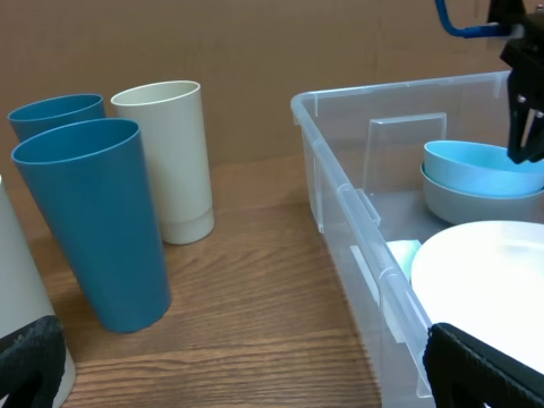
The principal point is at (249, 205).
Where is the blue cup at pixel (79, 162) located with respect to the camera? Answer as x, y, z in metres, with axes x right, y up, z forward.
(-0.106, 0.027, 0.231)
